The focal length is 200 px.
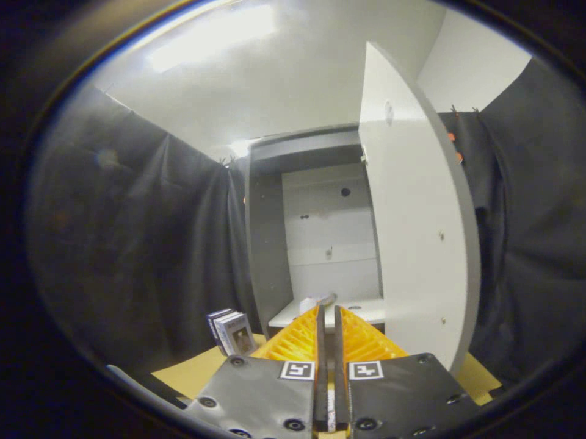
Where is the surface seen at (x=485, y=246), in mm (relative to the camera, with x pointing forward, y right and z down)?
(602, 885, 136)

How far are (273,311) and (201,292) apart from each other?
54.1 cm

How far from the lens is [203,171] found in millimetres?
1011

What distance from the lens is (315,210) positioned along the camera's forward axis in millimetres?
791

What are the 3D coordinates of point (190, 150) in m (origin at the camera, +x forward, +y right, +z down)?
(0.896, -0.555, -0.407)

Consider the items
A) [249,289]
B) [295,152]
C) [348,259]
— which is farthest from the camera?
[249,289]

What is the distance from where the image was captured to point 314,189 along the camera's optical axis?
2.647ft

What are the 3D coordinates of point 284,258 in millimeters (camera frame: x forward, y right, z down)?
(745, -37, 167)

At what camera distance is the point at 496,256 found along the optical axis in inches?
21.61

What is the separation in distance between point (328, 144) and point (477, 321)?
118.4 cm

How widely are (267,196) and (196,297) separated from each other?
68.4cm

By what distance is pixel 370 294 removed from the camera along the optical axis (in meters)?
0.68

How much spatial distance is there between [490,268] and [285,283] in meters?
0.96

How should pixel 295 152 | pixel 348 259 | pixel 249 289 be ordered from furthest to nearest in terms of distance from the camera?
pixel 249 289 > pixel 348 259 > pixel 295 152

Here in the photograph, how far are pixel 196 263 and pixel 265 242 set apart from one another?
21.06 inches

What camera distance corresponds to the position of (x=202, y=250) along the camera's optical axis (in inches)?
37.82

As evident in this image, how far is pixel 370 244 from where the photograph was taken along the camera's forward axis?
2.328 ft

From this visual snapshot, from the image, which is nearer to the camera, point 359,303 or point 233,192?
point 359,303

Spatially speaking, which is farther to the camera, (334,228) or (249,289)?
(249,289)

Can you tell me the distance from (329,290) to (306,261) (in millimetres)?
158

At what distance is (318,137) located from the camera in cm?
56.3

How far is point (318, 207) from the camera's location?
0.79m

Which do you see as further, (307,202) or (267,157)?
(307,202)
